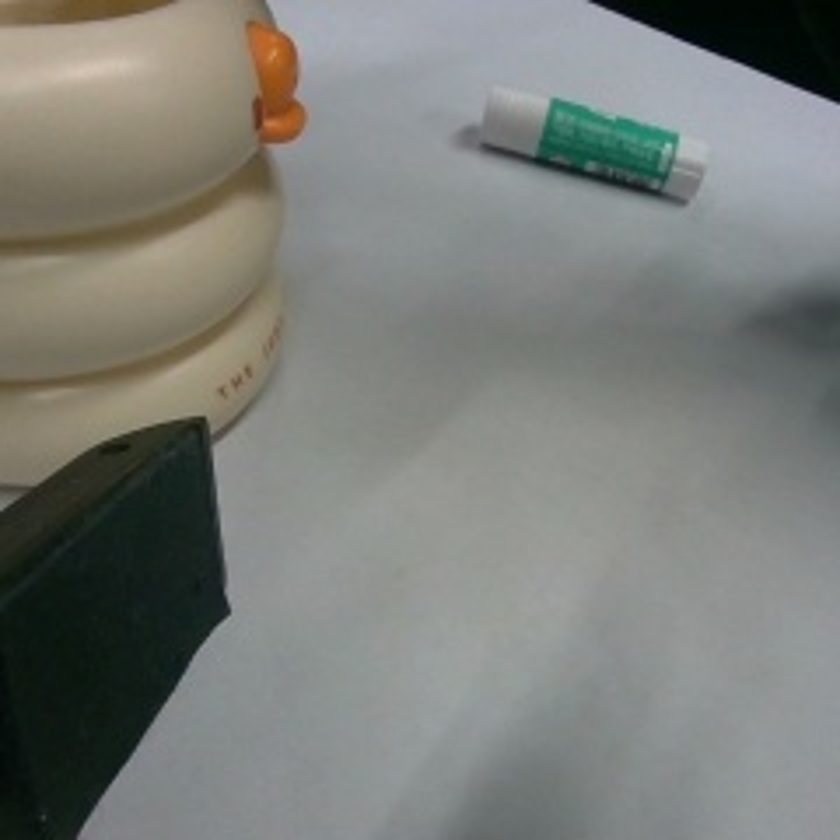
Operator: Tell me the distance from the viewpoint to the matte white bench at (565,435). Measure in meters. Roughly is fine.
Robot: approx. 0.22 m
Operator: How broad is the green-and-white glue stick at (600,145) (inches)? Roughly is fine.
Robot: approx. 1 in
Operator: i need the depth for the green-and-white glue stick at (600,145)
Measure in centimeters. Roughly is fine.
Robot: approx. 32 cm
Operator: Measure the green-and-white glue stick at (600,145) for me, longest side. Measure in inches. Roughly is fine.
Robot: approx. 4 in
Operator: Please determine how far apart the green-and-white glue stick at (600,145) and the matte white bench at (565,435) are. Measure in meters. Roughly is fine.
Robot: approx. 0.16 m
